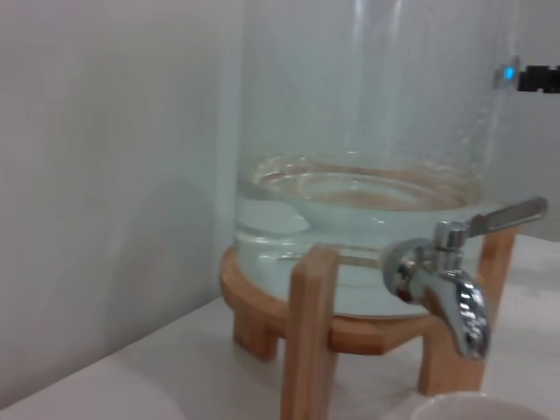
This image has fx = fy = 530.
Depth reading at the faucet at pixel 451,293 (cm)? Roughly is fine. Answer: I'd say 24 cm.
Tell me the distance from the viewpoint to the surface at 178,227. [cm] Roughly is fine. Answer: The depth is 45 cm.
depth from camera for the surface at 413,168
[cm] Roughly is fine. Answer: Looks like 28 cm.
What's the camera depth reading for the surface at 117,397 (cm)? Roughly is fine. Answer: The depth is 36 cm.
